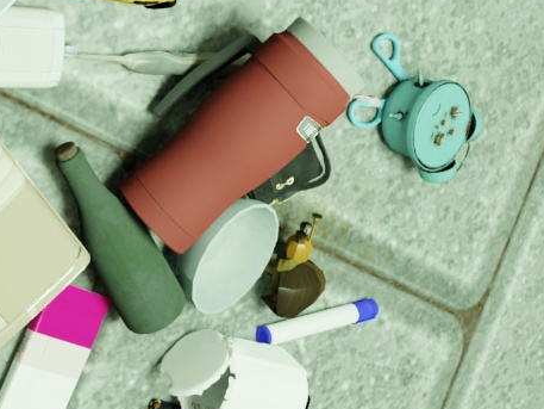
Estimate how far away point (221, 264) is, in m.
0.92
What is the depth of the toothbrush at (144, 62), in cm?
89.1
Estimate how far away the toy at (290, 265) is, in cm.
98.6
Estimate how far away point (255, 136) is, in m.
0.83
